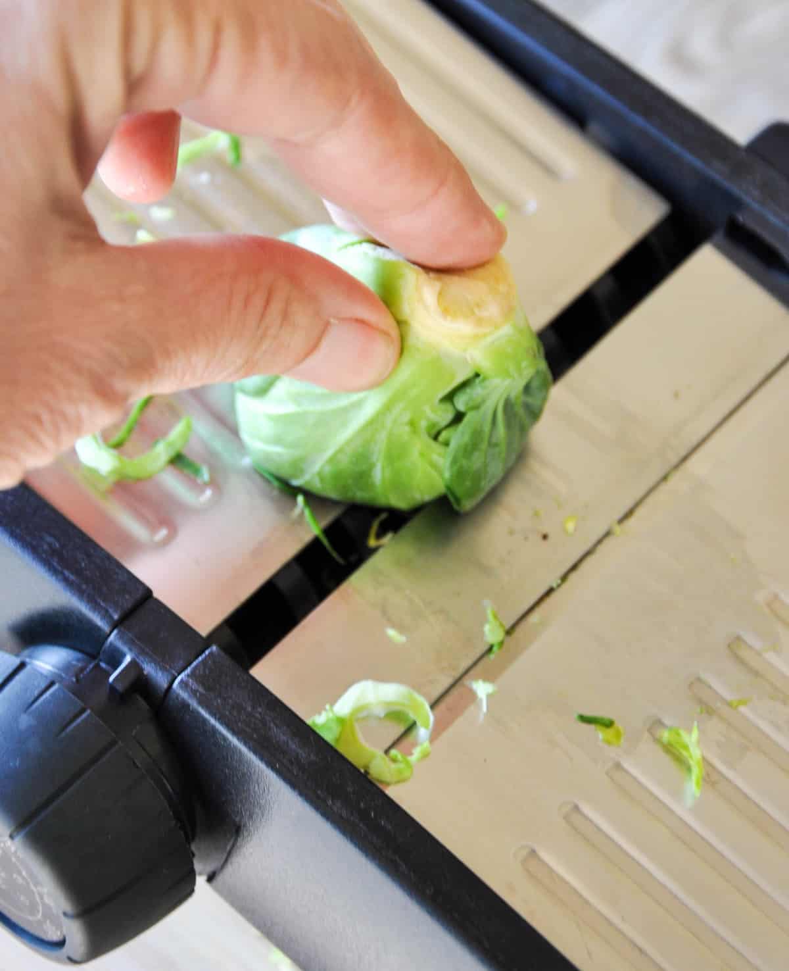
**Estimate depth: the shredded brussels sprout at (686, 756). Answer in cm.**
23.3

**Find the real distance, not the image one, between the spot at pixel (199, 483) and the brussels sprout at (421, 397). Answer in cm.**
3.9

**What is the direct line distance between the curled green shaving at (144, 462) and the shredded brussels sprout at (686, 756)? Answer in cm.**
9.2

**Camera distance of the brussels sprout at (421, 397)? Answer in cm.**
23.5

